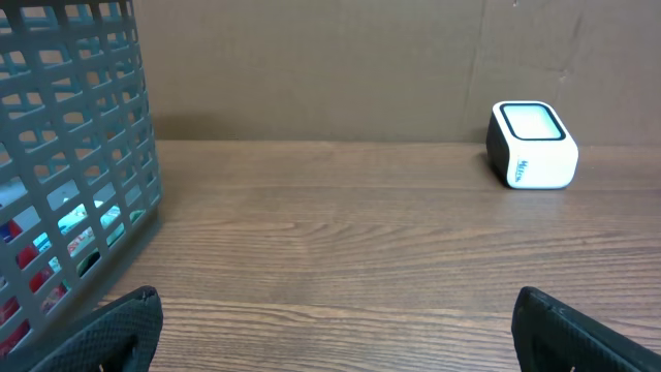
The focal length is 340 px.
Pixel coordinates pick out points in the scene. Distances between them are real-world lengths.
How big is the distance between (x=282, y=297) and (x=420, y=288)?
13.0 cm

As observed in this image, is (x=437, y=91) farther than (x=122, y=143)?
Yes

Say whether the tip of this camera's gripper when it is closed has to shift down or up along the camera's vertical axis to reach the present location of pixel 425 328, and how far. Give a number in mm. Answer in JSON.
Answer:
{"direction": "down", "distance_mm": 84}

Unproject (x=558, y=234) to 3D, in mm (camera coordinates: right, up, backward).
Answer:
(259, -54, -381)

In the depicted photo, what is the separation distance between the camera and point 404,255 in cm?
35.6

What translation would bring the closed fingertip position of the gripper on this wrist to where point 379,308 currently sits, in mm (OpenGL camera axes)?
(43, -74, -202)

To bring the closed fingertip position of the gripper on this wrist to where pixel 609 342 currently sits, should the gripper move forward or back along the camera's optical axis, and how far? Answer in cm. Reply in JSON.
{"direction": "back", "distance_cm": 3.3}

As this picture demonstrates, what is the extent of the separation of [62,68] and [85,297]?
18.8cm

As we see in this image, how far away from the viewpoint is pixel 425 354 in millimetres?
258

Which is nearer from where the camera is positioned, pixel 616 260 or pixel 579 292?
pixel 579 292

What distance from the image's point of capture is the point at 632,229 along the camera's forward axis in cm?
38.3

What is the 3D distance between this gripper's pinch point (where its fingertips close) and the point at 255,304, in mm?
231

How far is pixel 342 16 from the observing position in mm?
539

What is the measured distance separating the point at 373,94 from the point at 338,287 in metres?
0.38

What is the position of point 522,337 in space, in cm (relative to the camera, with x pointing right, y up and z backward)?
(4.8, -3.8, -8.3)

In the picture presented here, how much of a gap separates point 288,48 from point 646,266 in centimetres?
55.7

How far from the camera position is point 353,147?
606mm

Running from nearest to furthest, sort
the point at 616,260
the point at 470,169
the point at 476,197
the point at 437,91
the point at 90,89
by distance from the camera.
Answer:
the point at 90,89
the point at 616,260
the point at 476,197
the point at 470,169
the point at 437,91

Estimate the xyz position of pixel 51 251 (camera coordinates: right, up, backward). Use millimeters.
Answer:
(-203, -47, -239)

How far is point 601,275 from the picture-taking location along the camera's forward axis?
0.33 m

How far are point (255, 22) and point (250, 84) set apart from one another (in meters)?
0.10

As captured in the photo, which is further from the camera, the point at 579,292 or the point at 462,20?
the point at 462,20

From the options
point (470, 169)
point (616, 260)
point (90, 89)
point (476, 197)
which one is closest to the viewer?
point (90, 89)

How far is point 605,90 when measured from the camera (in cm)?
54.7

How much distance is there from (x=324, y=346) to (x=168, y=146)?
1.692 feet

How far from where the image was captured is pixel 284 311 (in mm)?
296

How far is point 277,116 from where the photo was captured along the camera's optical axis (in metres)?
0.64
